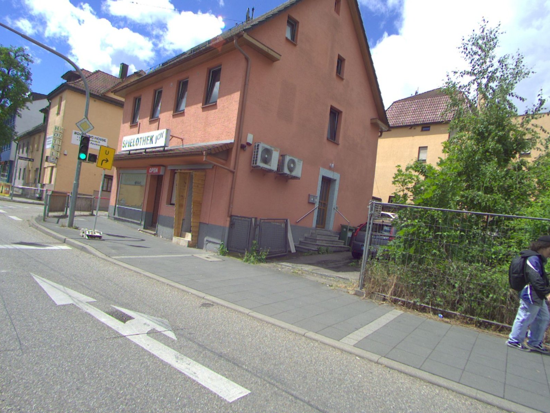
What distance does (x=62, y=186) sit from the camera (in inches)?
1023

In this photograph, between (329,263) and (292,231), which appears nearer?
(329,263)

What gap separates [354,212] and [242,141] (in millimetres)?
7035

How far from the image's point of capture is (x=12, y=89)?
29522mm

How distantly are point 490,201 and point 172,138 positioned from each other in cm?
1045

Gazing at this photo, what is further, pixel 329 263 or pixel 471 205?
pixel 329 263

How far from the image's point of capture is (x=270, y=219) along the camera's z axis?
12.0 metres

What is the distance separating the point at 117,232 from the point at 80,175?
55.2 feet

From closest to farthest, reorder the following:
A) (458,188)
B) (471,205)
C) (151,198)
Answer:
(458,188), (471,205), (151,198)

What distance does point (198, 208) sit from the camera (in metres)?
11.5

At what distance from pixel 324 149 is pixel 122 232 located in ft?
27.9

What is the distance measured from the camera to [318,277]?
8.56m

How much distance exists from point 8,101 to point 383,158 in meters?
34.7

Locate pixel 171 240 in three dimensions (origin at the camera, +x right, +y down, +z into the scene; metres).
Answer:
(-3.88, 1.23, 12.78)

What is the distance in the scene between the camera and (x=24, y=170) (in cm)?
3520

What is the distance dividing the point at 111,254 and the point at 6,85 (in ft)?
99.2

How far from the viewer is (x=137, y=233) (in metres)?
13.8

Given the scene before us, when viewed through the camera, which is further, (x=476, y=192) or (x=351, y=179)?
(x=351, y=179)

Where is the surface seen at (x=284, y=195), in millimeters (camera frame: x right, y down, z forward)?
(337, -392, 12366)

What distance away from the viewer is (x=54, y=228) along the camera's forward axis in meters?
11.4

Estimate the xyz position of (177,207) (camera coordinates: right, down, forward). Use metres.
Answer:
(-3.47, 0.03, 12.17)

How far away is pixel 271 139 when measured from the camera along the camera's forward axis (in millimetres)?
11827

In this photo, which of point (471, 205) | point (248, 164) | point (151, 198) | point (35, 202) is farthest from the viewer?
point (35, 202)
